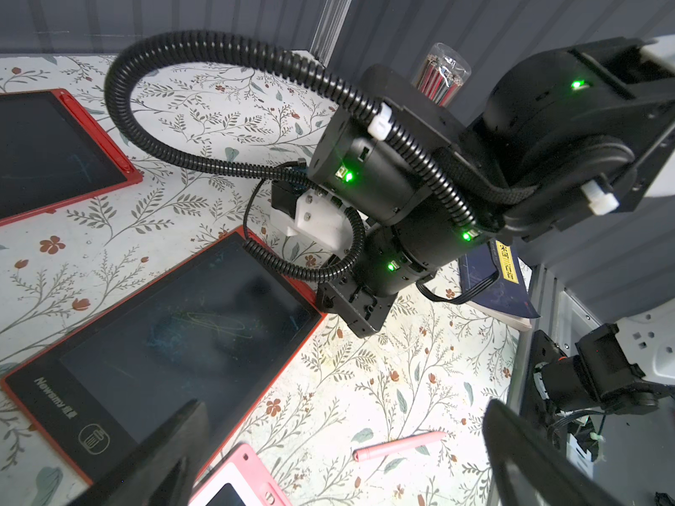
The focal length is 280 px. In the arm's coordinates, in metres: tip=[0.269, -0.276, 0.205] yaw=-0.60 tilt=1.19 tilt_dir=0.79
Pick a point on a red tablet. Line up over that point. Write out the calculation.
Red tablet: at (29, 157)
Where the gripper would land: (246, 462)
Offset right in the image ~ -0.255 m
Offset up in the image ~ 0.218 m
Image right, in the arm's axes = (cos(yaw), sin(yaw)) = (cos(-0.60), sin(-0.60)) = (0.825, -0.565)
Image up, in the arm's axes = (-sin(yaw), cos(yaw)) = (0.565, 0.825)
Move = offset right * image right + offset up * image up = -0.255 * (0.825, -0.565) + 0.218 * (0.565, 0.825) = (-0.087, 0.324) m
New position = tip + move = (0.269, -0.276) + (-0.087, 0.324) = (0.182, 0.048) m
Length of the move = sqrt((-0.087)**2 + 0.324**2) = 0.335 m
Lined up already (within 0.02 m)? 0.335 >= 0.02, so no
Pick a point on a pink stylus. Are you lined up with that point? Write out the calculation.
Pink stylus: at (400, 445)
Where the gripper would land: (246, 462)
Offset right in the image ~ 0.153 m
Offset up in the image ~ 0.020 m
Image right, in the arm's axes = (cos(yaw), sin(yaw)) = (cos(-0.60), sin(-0.60)) = (0.825, -0.565)
Image up, in the arm's axes = (-sin(yaw), cos(yaw)) = (0.565, 0.825)
Move = offset right * image right + offset up * image up = 0.153 * (0.825, -0.565) + 0.020 * (0.565, 0.825) = (0.138, -0.070) m
New position = tip + move = (0.269, -0.276) + (0.138, -0.070) = (0.407, -0.346) m
Length of the move = sqrt(0.138**2 + (-0.070)**2) = 0.155 m
Lined up (within 0.02 m)? 0.155 >= 0.02, so no
